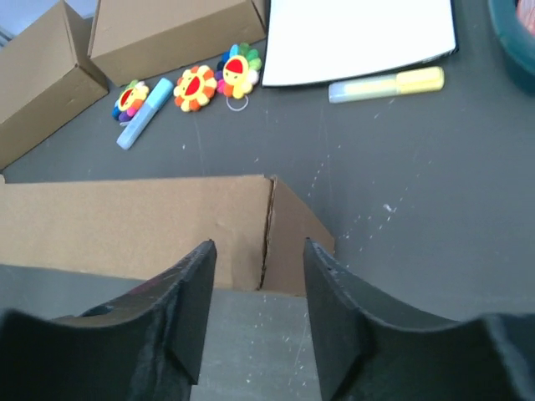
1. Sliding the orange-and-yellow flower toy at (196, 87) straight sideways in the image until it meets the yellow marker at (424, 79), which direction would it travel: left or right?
Right
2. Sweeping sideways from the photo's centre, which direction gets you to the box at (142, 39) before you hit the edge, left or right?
Left
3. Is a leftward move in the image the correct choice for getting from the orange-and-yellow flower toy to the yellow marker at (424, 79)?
No
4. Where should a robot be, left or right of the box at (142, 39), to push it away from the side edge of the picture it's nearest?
Left
